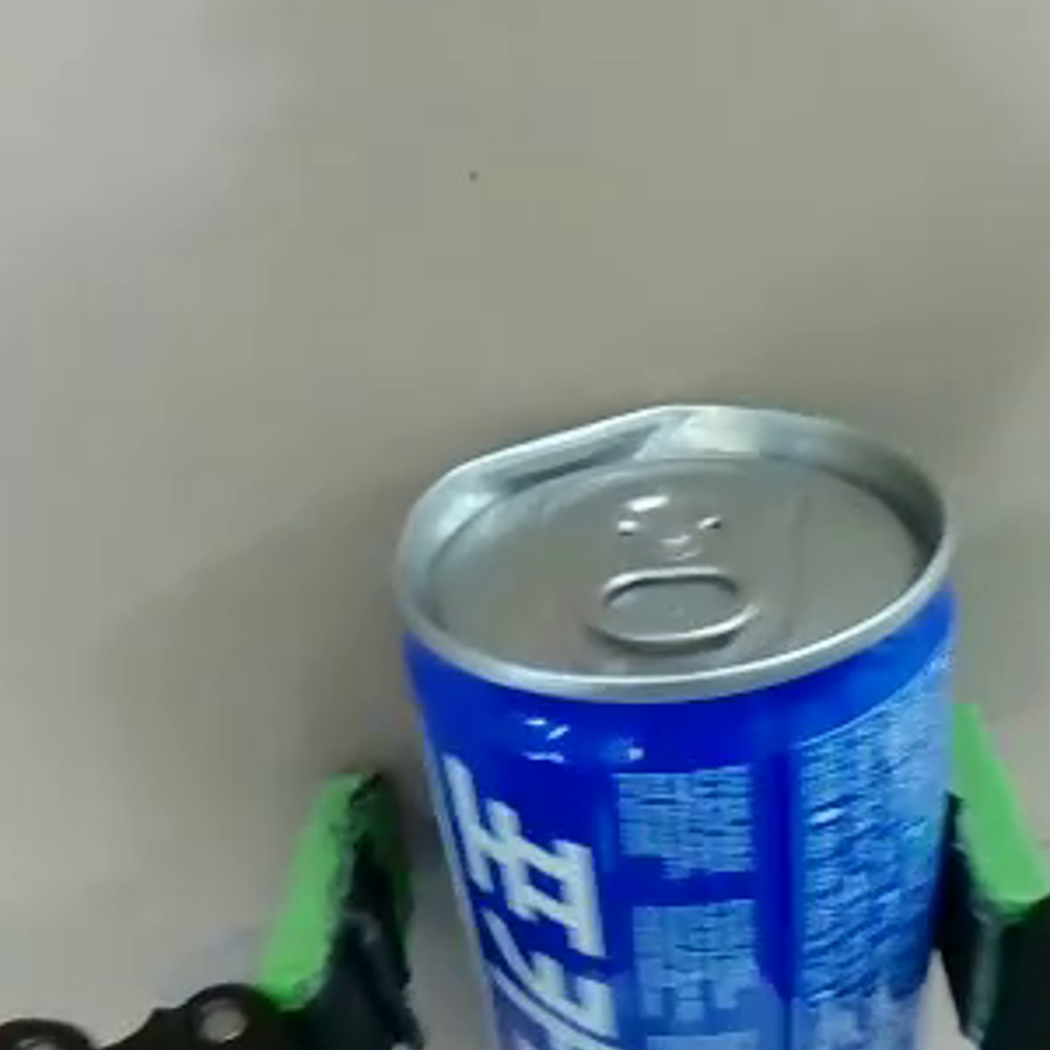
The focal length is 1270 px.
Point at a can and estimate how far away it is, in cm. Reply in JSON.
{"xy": [680, 614], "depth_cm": 10.9}
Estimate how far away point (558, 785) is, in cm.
10.3
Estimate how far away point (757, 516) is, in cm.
12.1
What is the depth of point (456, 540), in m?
0.123
